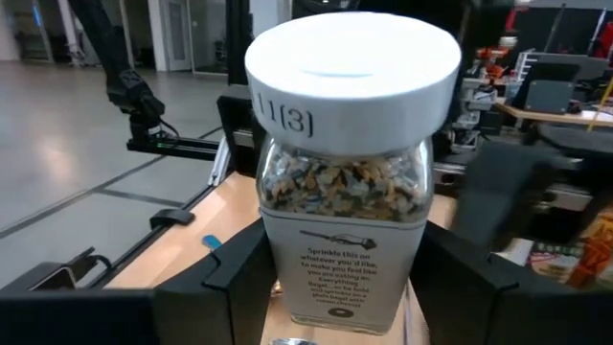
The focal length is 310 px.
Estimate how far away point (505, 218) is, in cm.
11.8
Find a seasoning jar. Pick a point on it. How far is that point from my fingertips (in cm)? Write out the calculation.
Where the fingertips would meet: at (338, 227), depth ≈ 10.9 cm
Seasoning jar: at (351, 71), depth ≈ 6.2 cm
Ahead = object depth − fingertip depth = 6.2 − 10.9 = -4.7 cm
Right of the fingertips ≈ -0.2 cm
Down from the fingertips ≈ -3.9 cm
Total distance = √(ahead² + right² + down²) = √((-4.7)² + (-0.2)² + (-3.9)²) = 6.1 cm
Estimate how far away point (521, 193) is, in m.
0.118
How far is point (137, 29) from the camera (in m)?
4.824
